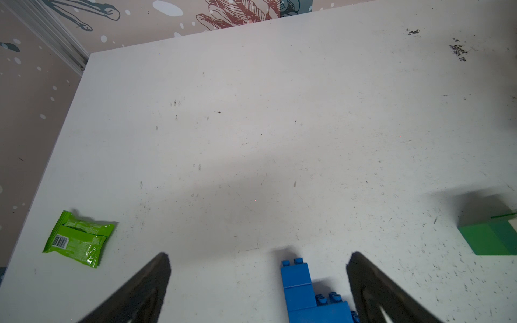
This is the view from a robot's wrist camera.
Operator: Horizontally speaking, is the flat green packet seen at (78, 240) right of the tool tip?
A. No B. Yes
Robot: A
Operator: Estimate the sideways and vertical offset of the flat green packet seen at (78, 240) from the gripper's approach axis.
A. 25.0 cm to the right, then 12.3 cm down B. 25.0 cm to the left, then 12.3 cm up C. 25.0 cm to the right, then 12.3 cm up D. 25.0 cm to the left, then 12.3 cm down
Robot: D
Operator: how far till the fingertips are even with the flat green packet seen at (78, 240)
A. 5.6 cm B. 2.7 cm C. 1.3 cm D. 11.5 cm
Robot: D
